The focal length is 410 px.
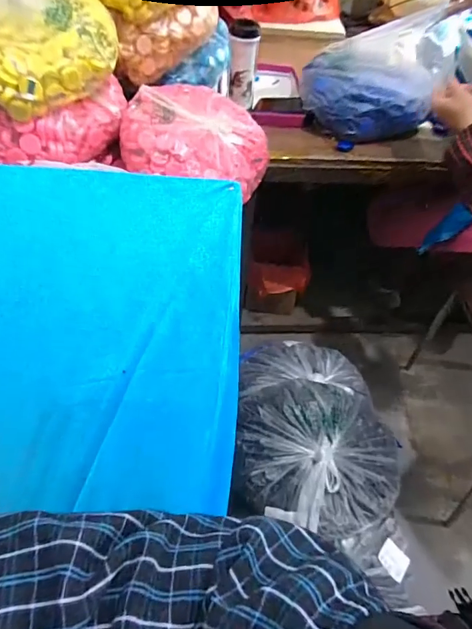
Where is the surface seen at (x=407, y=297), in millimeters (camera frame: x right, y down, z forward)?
(558, -55, 1323)

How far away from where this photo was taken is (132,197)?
57.7 centimetres

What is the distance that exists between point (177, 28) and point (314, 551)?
92.8 centimetres

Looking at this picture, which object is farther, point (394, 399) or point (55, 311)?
point (394, 399)

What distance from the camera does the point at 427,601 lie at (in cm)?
100.3

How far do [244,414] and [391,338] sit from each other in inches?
31.45

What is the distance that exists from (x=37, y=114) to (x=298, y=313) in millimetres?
1012

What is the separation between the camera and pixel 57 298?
46.6 cm

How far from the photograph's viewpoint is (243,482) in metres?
0.705

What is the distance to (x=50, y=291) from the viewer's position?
472 millimetres

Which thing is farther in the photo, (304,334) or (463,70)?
(304,334)

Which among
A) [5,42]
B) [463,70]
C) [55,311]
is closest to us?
[55,311]

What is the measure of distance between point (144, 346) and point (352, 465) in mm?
486

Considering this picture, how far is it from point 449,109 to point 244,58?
0.437 metres

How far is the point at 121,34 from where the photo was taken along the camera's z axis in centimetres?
78.6

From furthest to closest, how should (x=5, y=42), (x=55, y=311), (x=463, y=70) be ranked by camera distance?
(x=463, y=70), (x=5, y=42), (x=55, y=311)

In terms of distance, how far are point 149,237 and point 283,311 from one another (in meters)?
0.942

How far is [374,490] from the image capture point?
71.1 cm

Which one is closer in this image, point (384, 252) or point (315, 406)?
point (315, 406)

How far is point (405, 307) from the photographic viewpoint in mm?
1329

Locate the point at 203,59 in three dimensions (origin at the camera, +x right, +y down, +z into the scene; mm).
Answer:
(-75, -579, 924)

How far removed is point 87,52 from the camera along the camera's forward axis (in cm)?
64.3

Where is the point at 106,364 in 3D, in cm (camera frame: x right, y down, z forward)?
(-12.8, 4.9, 40.1)
